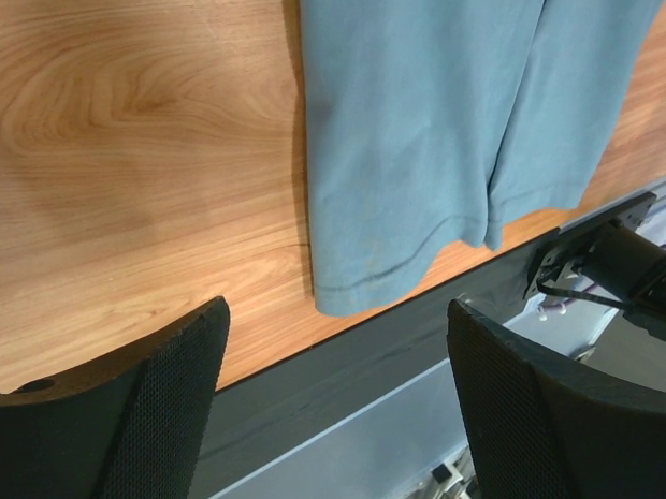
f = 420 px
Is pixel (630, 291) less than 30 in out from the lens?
yes
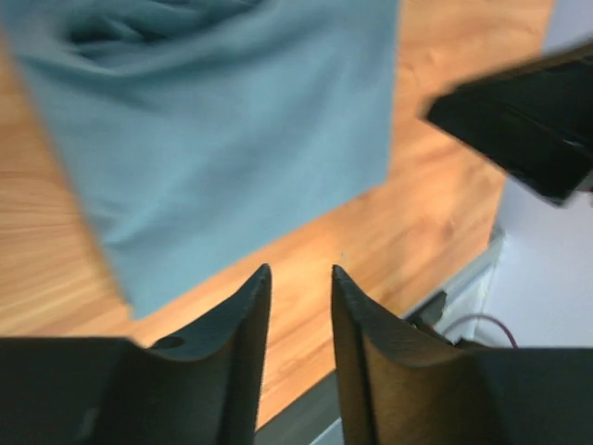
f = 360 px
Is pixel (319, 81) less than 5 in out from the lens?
no
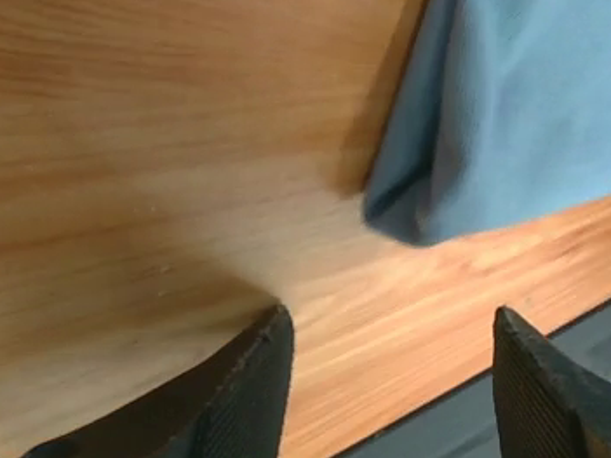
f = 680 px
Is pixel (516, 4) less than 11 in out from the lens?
yes
